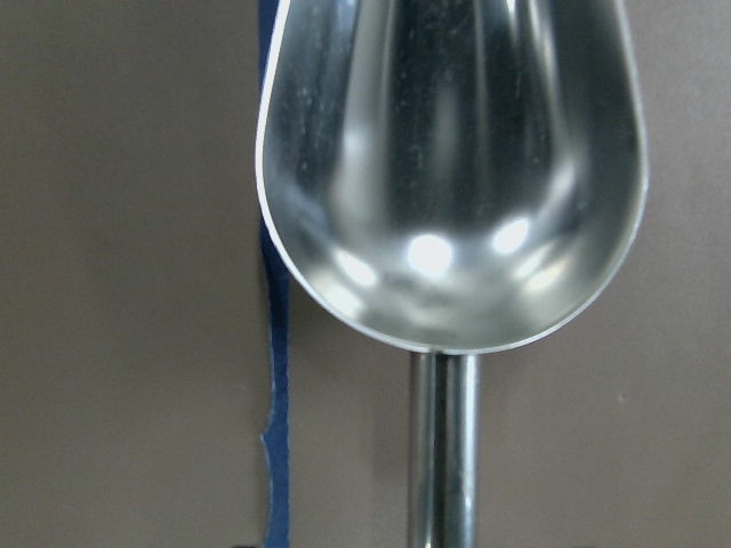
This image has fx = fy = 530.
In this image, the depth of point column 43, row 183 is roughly 17 centimeters.
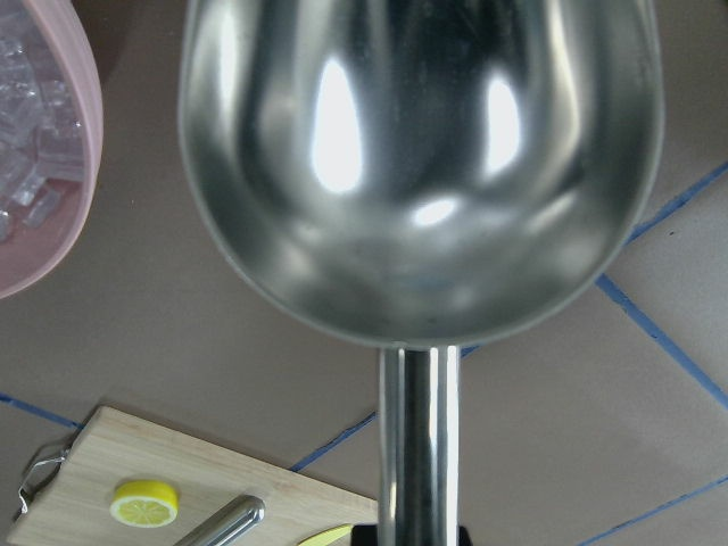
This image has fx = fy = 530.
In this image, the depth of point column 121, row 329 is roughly 39 centimeters.
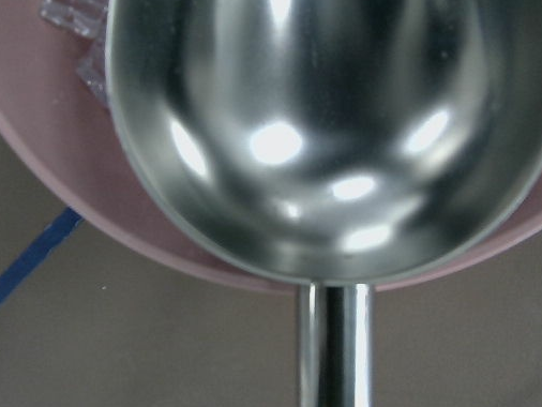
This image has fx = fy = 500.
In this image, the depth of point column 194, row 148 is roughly 13 centimeters.
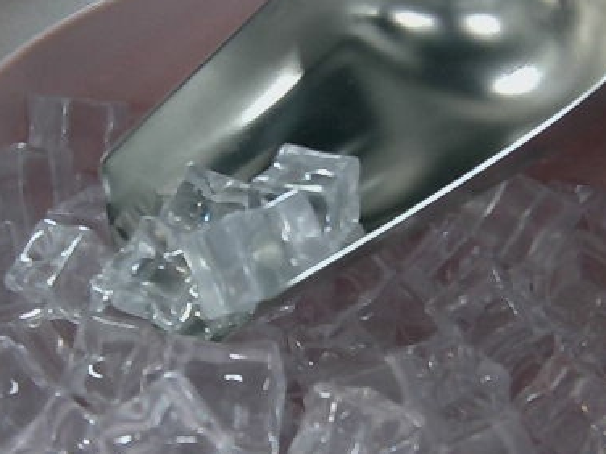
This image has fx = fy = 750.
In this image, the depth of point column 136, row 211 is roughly 21 centimeters.
